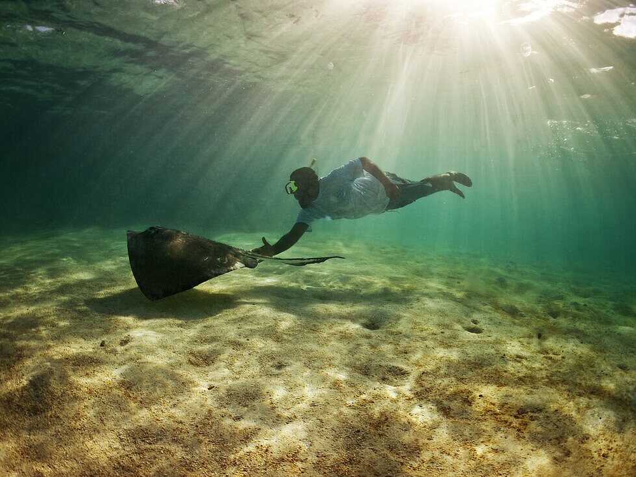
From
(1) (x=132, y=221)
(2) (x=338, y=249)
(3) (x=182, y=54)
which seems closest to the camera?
(2) (x=338, y=249)

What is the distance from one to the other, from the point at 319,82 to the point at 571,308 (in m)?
19.8

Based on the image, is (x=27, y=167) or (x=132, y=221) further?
(x=27, y=167)

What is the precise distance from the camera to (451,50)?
15842mm

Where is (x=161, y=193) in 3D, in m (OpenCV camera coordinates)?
(-16.16, -4.70, 32.81)

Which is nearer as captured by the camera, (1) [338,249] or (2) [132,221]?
(1) [338,249]

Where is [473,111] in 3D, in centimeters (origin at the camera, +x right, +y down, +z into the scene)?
(1296, -1055, 2557)

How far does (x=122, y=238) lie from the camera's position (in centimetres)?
1401

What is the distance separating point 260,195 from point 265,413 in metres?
36.5

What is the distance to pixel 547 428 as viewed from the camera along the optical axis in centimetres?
222

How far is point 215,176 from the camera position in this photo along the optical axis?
41.2 meters

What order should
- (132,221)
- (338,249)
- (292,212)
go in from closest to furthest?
(338,249) → (132,221) → (292,212)

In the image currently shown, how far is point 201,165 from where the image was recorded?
144 feet

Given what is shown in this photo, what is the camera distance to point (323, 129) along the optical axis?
113ft

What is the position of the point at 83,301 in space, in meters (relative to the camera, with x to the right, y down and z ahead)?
(-3.31, 0.89, 4.50)

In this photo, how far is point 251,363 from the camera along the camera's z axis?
2.91 meters

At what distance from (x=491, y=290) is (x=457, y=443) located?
6.43m

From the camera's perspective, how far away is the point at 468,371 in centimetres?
293

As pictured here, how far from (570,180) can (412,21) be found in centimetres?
5070

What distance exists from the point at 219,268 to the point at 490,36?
17182 mm

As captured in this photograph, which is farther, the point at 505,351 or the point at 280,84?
the point at 280,84

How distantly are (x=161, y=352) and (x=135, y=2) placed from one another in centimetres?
1524

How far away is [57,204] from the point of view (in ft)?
95.3
